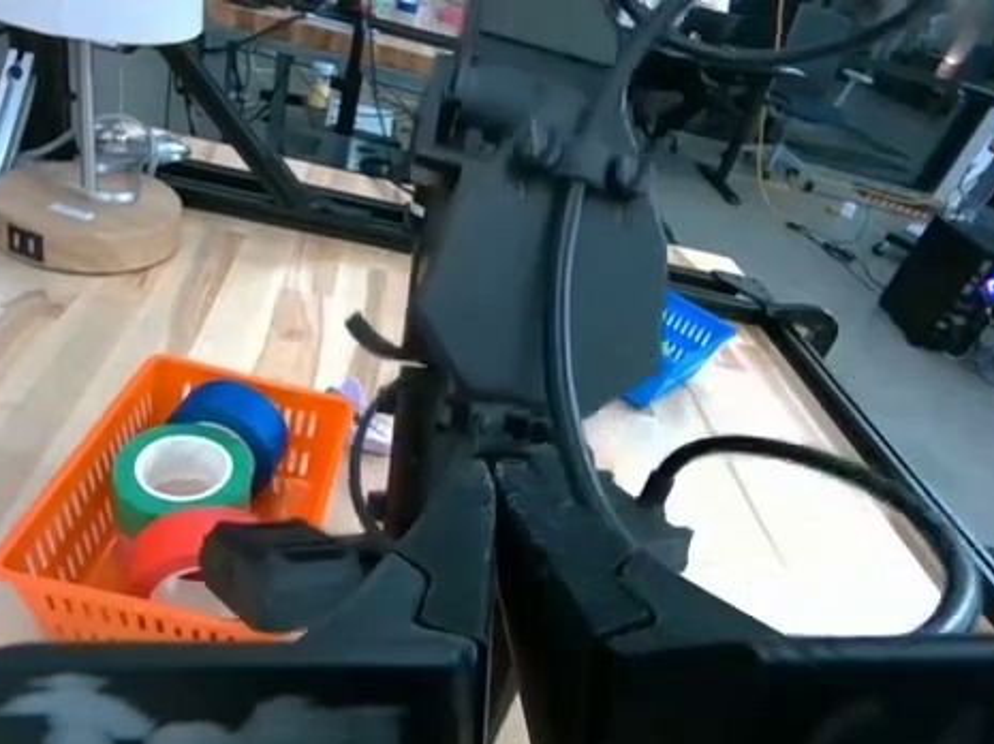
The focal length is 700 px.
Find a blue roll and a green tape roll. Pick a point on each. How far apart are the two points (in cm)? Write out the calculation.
Blue roll: at (223, 403), depth ≈ 35.0 cm
Green tape roll: at (184, 462), depth ≈ 32.5 cm
Gap in the image plane ≈ 2.9 cm
Depth gap = 35.0 - 32.5 = 2.5 cm
Total distance = sqrt(gap in the image plane^2 + depth gap^2) = sqrt(2.9^2 + 2.5^2) = 3.8 cm
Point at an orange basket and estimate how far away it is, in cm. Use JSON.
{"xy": [56, 563], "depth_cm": 28.9}
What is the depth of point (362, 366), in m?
0.507
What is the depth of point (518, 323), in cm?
17.1
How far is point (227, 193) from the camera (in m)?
0.647
